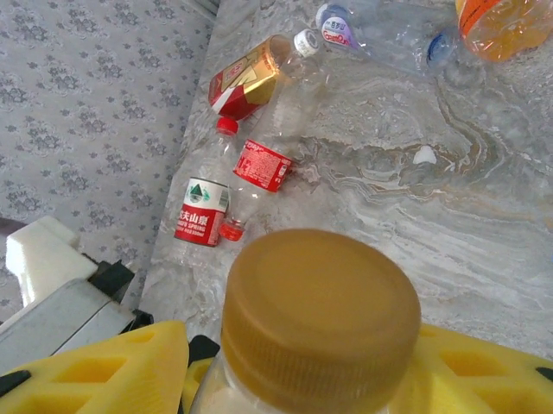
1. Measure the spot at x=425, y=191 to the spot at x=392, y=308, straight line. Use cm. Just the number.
26
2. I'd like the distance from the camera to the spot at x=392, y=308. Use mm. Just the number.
64
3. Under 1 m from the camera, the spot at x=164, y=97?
Yes.
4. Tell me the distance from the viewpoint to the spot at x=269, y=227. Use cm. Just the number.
44
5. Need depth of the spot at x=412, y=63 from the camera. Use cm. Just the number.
34
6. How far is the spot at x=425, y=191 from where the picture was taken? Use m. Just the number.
0.30
